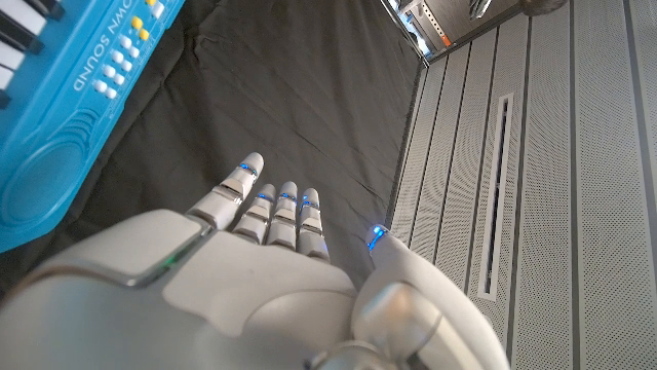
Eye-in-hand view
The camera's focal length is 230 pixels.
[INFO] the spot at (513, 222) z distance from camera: 114.2 centimeters
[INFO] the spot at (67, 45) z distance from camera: 12.1 centimeters
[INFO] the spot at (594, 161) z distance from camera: 99.8 centimeters
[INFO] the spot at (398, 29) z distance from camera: 102.1 centimeters
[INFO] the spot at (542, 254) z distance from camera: 101.5 centimeters
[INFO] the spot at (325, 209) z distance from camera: 67.9 centimeters
